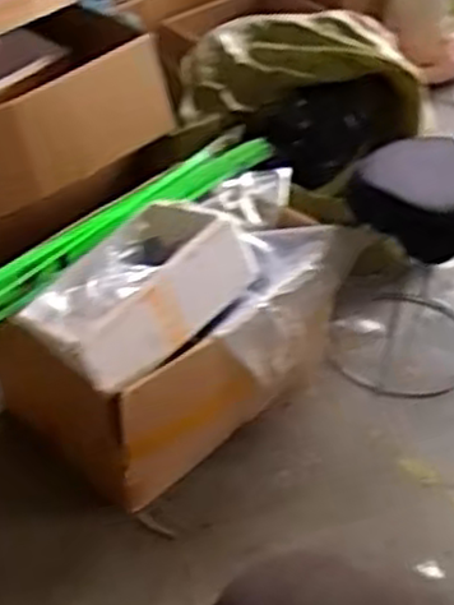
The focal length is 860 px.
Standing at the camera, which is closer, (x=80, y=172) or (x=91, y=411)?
(x=91, y=411)

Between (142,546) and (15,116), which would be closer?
(142,546)

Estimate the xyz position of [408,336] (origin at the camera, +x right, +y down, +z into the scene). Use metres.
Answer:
(0.396, 0.078, 1.978)

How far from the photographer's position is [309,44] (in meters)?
2.037

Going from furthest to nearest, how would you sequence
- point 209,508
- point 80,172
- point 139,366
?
point 80,172 → point 209,508 → point 139,366

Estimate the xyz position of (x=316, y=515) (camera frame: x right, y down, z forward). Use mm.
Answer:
(163, 390, 1591)

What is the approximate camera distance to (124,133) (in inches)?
77.25

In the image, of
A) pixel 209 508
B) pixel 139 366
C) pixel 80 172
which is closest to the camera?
pixel 139 366

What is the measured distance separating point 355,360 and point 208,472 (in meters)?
0.429

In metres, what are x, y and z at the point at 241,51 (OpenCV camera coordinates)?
(0.028, -0.579, 2.073)

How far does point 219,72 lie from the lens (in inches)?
81.34

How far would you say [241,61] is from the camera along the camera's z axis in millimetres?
2063

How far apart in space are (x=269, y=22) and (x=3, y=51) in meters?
0.629

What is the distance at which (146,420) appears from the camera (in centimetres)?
150.9

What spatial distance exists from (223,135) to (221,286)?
0.545 m

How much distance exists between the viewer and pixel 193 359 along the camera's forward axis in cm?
153.4

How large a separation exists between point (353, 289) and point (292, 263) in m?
0.416

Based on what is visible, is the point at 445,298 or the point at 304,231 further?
the point at 445,298

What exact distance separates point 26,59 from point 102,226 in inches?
22.77

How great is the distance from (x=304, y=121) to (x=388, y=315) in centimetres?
47.1

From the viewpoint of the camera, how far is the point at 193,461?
65.23 inches

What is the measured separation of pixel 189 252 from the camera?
1.514 m

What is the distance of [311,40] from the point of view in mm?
2046
